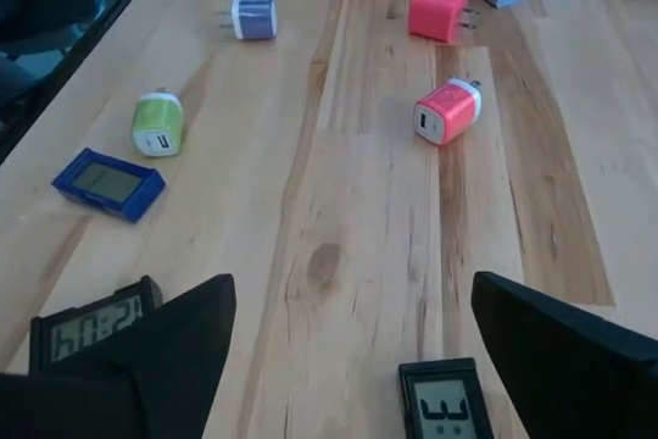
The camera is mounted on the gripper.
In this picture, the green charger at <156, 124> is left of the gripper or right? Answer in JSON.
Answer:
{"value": "left"}
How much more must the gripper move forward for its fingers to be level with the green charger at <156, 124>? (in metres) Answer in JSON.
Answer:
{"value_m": 0.173}
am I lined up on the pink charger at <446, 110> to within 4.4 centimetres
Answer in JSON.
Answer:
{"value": false}
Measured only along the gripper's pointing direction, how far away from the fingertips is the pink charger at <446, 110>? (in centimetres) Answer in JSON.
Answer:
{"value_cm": 16.6}
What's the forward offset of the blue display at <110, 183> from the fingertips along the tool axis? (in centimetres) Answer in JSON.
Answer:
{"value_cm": 15.2}
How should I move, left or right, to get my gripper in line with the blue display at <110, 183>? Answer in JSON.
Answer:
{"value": "left"}
